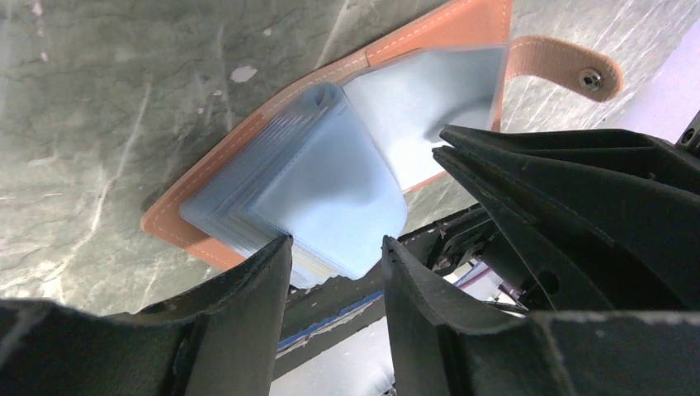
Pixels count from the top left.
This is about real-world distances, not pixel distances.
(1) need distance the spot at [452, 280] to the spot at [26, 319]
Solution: 44.2 cm
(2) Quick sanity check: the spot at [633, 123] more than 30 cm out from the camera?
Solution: Yes
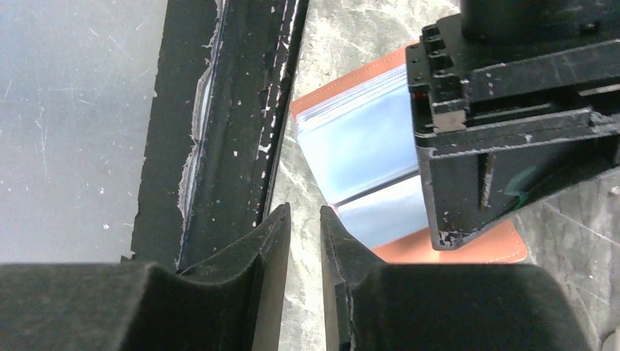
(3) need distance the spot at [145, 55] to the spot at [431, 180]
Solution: 27.1 cm
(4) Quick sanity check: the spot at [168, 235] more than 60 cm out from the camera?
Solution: No
